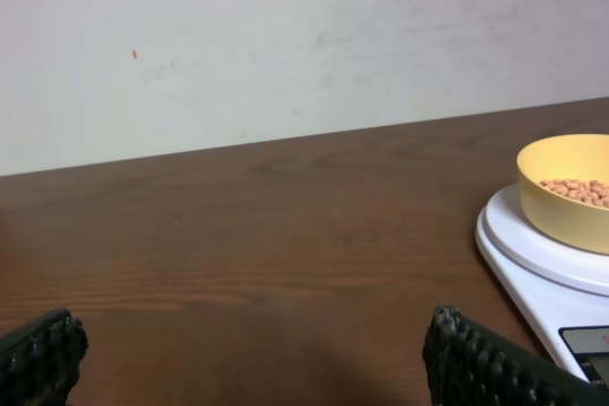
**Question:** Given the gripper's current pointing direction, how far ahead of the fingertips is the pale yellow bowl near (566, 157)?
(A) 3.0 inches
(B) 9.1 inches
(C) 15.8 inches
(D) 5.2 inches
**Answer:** (B)

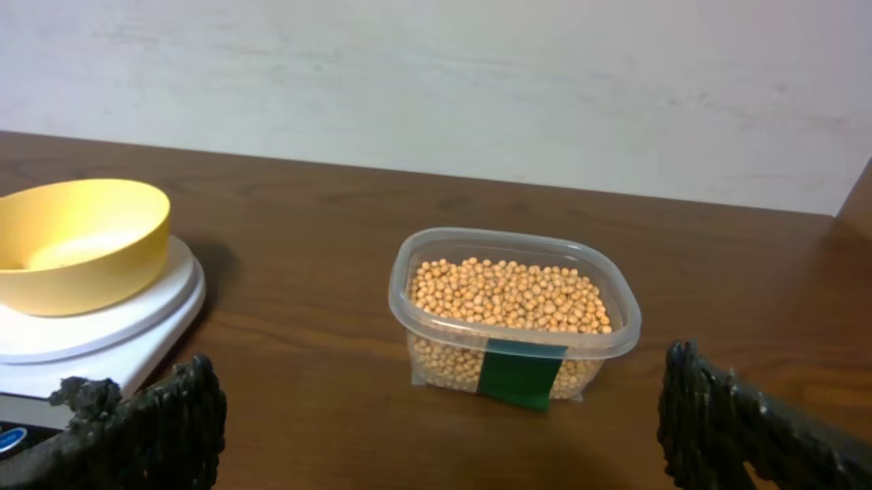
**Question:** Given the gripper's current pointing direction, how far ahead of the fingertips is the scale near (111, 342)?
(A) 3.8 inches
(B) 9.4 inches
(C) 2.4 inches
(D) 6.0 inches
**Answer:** (D)

